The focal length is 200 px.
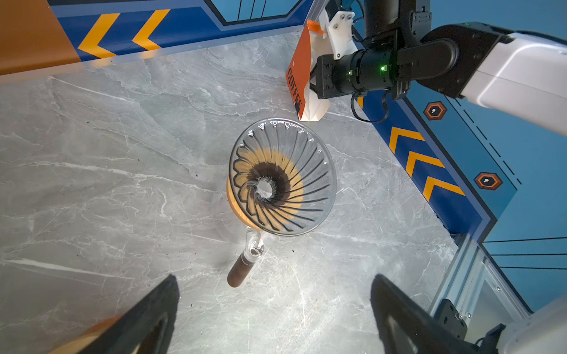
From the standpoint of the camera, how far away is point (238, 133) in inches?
15.58

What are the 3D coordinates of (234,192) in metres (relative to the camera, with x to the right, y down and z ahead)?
(-0.037, 0.016, 0.175)

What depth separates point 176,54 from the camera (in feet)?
1.328

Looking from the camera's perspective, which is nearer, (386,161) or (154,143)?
(154,143)

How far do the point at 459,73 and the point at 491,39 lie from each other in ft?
0.100

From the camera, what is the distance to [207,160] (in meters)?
0.355

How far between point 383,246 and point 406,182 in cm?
19.4

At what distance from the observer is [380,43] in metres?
0.273

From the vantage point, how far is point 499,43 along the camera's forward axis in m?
0.183

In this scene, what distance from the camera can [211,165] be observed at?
1.165ft

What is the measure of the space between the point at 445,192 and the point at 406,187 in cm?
13.6

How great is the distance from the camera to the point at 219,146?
37.2 centimetres

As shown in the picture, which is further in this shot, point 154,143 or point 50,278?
point 154,143

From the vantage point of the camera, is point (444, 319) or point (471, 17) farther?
point (444, 319)

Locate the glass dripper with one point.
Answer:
(282, 176)

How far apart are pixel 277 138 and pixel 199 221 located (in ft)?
0.636

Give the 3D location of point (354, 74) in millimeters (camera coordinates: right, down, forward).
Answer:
(122, -144, 310)

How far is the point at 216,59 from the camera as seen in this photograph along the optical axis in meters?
0.436
